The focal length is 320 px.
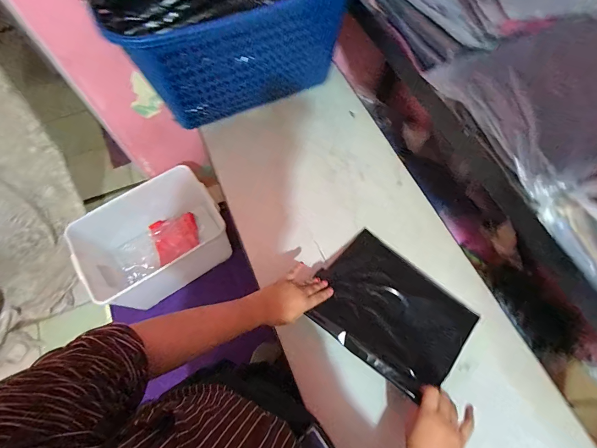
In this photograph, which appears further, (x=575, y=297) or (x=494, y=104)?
(x=575, y=297)

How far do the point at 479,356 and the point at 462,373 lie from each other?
4.8 centimetres

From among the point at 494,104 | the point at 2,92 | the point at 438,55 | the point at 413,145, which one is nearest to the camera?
the point at 494,104

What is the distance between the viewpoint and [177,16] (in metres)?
0.666

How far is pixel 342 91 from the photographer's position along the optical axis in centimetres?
91.0

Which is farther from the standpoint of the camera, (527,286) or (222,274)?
(222,274)

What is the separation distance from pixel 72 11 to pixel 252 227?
0.932m

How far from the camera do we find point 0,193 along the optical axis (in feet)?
3.748

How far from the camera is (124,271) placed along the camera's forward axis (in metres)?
1.336

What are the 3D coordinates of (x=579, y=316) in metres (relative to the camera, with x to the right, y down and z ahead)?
(0.823, 0.271, 0.958)

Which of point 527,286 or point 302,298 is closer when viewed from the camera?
point 302,298

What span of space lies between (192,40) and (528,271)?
3.843 feet

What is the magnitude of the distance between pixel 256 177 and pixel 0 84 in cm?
77.6

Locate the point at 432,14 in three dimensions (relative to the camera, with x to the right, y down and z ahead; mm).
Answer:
(258, -403, 626)

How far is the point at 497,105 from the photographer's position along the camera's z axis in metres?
0.534

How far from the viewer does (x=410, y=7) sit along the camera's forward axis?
2.162 ft

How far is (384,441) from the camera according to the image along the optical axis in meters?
0.612

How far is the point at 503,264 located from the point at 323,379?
2.657 feet

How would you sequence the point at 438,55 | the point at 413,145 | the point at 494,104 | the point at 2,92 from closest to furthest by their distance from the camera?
the point at 494,104
the point at 438,55
the point at 2,92
the point at 413,145

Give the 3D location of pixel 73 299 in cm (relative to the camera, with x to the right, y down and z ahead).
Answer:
(-96.2, 32.2, 138.5)

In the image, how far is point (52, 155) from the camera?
1.127m

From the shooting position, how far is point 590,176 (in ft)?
1.642

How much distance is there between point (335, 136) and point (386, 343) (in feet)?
1.827
